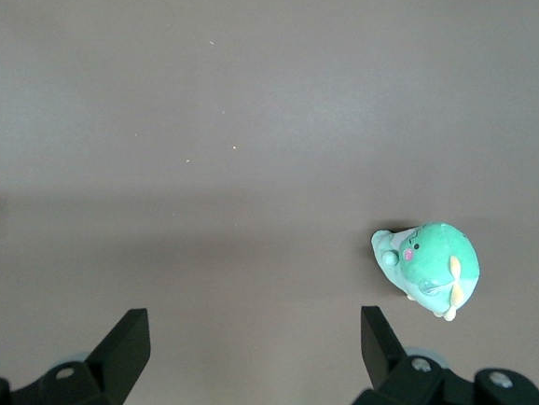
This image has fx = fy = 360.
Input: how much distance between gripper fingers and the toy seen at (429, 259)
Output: Around 37.7 cm, I'd say.
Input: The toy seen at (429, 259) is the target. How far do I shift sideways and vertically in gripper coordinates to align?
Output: It's 21.2 cm right and 7.8 cm down.
